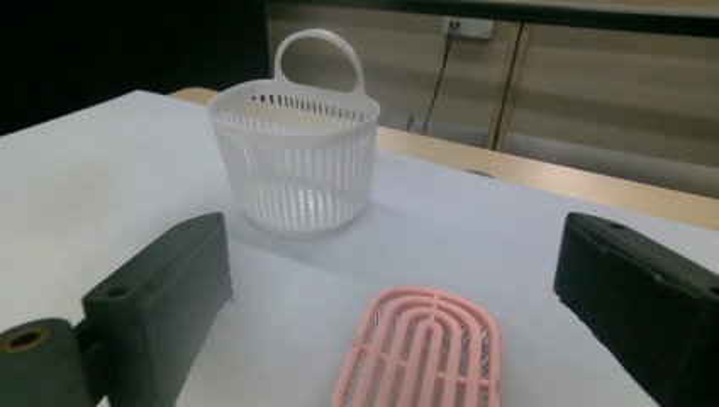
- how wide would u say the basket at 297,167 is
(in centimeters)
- That'd be about 12.9 centimeters.
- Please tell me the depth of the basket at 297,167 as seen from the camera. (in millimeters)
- About 261 millimeters.
